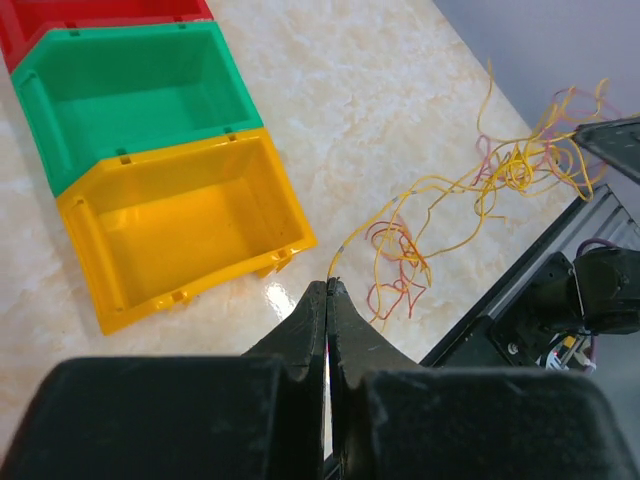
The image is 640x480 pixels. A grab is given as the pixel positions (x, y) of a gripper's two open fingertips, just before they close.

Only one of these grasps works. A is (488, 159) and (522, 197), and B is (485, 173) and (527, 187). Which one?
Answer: A

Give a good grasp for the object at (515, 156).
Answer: [[495, 162], [523, 191]]

